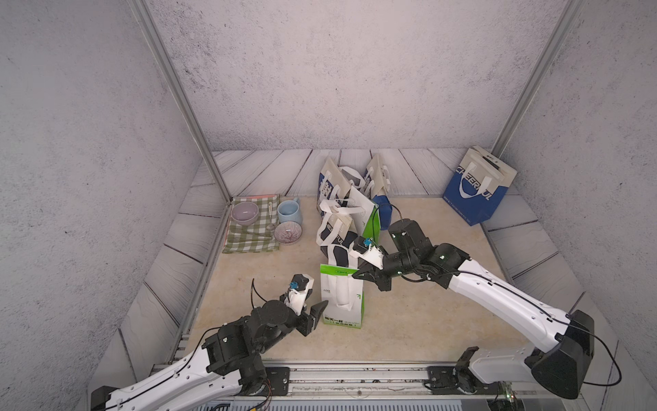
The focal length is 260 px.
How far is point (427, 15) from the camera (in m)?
0.74
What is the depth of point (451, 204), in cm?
117.9
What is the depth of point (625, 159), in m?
0.60
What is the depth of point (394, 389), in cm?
73.6
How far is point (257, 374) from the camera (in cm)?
64.3
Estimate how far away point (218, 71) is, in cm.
85.2
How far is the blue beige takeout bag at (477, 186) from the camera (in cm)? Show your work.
Edges: (459, 217), (495, 155)
True size ≈ 29.0 cm
Size in pixels = sqrt((495 - 459)^2 + (217 - 155)^2) = 72 px
Depth = focal length * true size / size in pixels = 260 * 29.0 / 72 = 104.7 cm
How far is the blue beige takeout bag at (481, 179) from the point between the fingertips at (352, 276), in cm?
66.7
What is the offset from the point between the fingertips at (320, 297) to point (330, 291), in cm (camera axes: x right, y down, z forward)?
2.7, -1.7, 0.0
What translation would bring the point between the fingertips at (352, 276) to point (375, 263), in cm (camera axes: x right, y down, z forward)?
5.0, -4.9, -8.0
